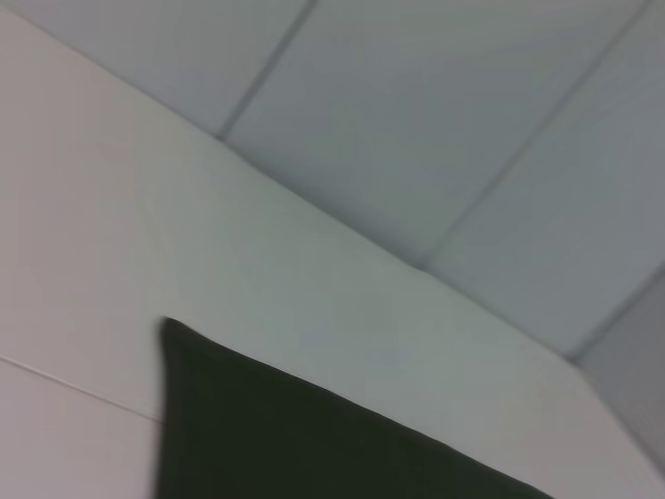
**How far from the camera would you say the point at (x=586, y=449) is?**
79 cm

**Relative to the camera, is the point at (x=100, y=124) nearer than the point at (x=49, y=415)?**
no

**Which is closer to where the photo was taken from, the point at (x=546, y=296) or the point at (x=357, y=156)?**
the point at (x=357, y=156)

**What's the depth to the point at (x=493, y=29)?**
88 cm

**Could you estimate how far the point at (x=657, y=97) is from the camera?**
96 cm

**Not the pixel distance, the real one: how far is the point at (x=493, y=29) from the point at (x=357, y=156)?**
25 cm

